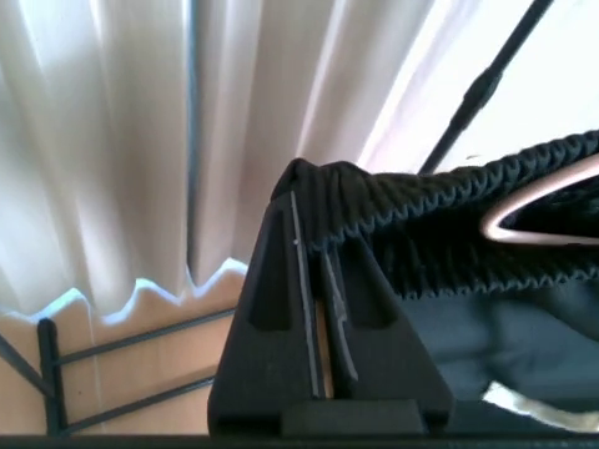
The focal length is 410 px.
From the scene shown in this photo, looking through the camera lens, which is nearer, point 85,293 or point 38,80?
point 38,80

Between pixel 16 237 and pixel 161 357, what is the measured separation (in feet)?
1.54

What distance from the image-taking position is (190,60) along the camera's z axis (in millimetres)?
608

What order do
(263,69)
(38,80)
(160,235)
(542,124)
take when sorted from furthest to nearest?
(542,124) > (160,235) > (263,69) > (38,80)

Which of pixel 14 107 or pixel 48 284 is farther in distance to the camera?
pixel 48 284

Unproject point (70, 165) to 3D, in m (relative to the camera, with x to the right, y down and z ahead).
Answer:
(-0.388, -0.101, 0.664)

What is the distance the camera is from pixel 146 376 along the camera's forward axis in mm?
1020

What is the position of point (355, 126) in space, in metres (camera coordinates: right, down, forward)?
(0.118, -0.214, 0.898)

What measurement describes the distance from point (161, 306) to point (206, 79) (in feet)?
2.40

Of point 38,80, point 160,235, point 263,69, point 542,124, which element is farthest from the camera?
point 542,124

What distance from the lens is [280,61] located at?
0.70 m

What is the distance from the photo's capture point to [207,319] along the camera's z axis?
1.14 m

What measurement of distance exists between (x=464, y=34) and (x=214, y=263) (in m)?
0.81

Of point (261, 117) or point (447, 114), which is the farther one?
point (447, 114)

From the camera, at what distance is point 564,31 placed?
87.7cm

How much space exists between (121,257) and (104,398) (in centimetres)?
35.0

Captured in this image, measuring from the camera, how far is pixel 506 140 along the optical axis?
48.50 inches

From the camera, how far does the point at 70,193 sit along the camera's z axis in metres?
0.70

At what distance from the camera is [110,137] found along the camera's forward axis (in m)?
0.71

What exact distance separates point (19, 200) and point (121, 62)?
1.104 ft

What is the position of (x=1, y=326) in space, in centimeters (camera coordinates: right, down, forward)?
(-77.6, 26.5, 100.7)

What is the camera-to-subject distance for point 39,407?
926 mm

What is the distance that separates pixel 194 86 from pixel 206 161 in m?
0.15
